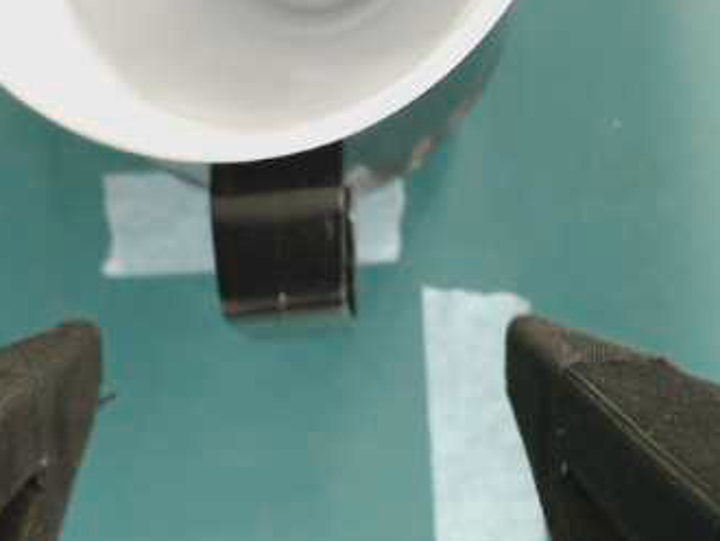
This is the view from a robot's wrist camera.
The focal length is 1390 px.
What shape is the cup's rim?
Round

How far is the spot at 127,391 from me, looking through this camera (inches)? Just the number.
9.2

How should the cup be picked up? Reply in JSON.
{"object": "cup", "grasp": "close the fingers on both sides of the handle", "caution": "keep the cup upright while lifting"}

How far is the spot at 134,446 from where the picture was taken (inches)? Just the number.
9.1

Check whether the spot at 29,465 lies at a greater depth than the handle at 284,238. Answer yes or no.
No.

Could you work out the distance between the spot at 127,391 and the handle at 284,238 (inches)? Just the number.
2.7

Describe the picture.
Two dark gripper fingers are near a white-rimmed cup with a black handle, on a teal surface marked with pale strips of tape.

